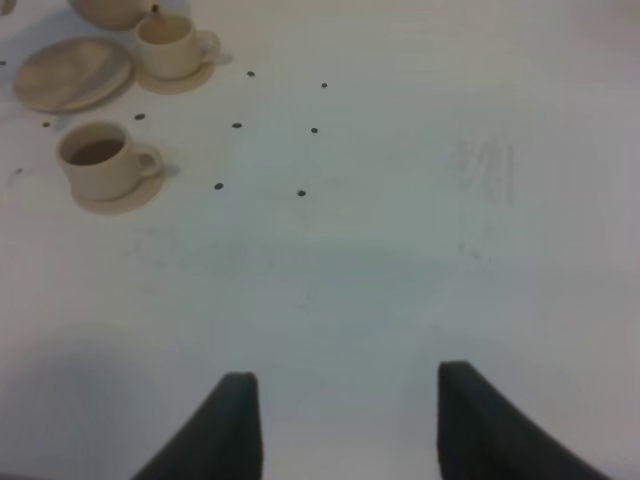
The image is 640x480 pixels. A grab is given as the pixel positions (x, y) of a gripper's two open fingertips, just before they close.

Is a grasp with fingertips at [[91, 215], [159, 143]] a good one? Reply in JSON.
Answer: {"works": true}

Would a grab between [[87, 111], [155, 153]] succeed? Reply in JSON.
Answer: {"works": false, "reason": "slips"}

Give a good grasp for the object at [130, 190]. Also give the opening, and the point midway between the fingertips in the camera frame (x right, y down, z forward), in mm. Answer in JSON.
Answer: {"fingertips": [[53, 182], [177, 163]], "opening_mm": 90, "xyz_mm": [-153, -50, 456]}

